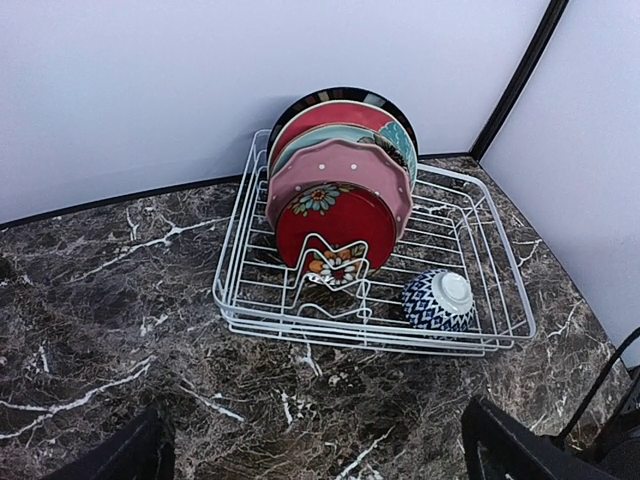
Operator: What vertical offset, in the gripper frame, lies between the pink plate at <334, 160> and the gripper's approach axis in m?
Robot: 0.007 up
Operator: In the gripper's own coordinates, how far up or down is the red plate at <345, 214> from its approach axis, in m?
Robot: 0.058 down
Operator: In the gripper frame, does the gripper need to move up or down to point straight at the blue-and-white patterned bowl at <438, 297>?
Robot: down
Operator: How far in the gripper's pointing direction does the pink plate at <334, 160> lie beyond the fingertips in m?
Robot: 0.371
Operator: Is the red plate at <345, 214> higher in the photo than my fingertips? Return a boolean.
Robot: true
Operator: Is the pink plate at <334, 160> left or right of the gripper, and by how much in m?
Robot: 0.025 to the right
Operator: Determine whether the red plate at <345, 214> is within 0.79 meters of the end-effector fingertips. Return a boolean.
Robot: true
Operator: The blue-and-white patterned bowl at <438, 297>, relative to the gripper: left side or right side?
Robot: right
